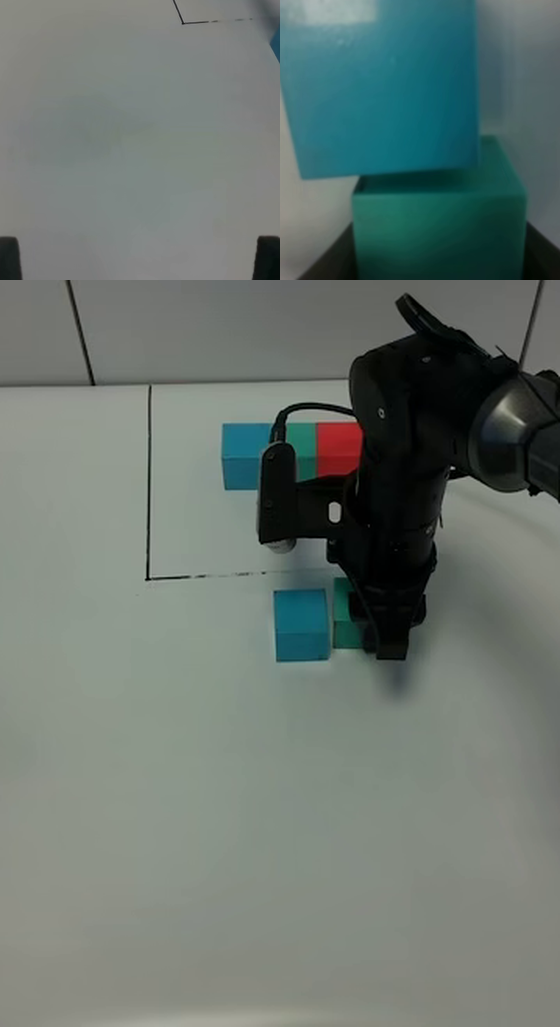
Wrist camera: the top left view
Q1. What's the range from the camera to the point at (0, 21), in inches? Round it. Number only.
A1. 19

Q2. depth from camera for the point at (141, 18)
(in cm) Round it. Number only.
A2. 52

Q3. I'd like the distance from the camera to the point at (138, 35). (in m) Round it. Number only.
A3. 0.50

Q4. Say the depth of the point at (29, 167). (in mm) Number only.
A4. 369

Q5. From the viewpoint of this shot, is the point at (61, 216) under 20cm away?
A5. no

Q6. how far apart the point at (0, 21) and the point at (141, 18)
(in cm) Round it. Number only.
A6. 17

